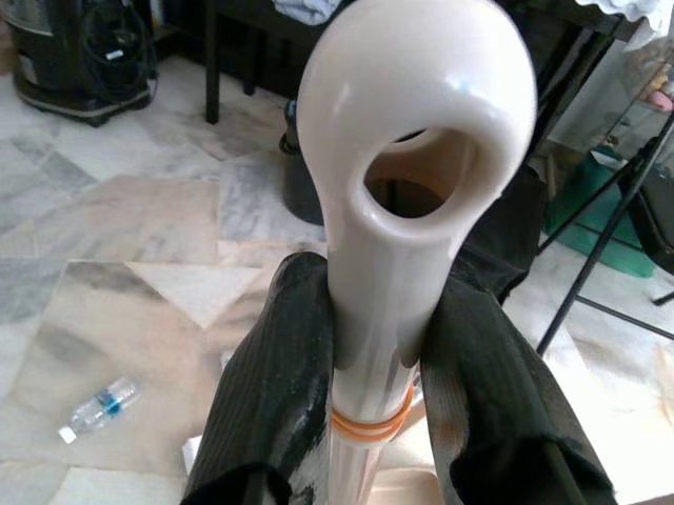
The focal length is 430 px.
Q1. At what distance from the camera does the broom handle @ column 416, row 159 appear in meters? Answer in a sentence.
A1. Its depth is about 0.068 m.

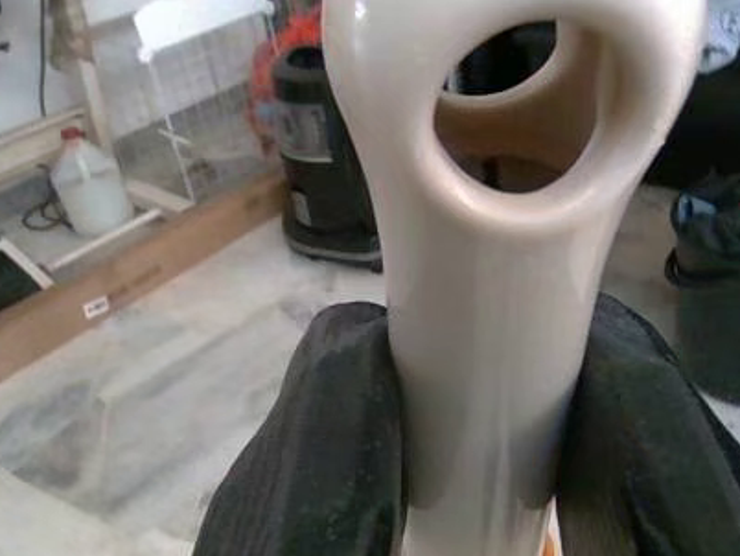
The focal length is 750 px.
Q2. At what distance from the camera does the cream broom handle @ column 507, row 236 appear in meters? Answer in a sentence.
A2. Its depth is about 0.063 m.

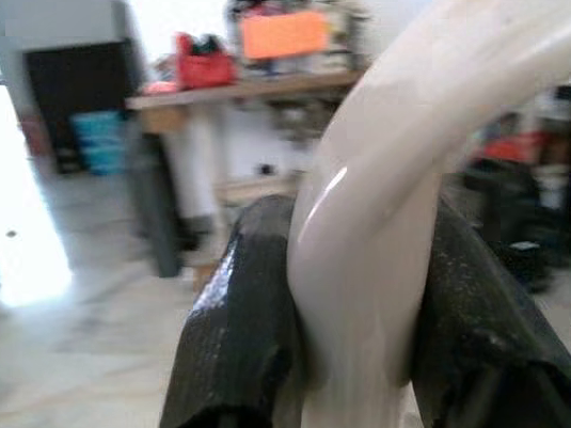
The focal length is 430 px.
Q3. At what distance from the camera does the point at column 544, row 10 appear in meters? Answer in a sentence.
A3. Its depth is about 0.060 m.

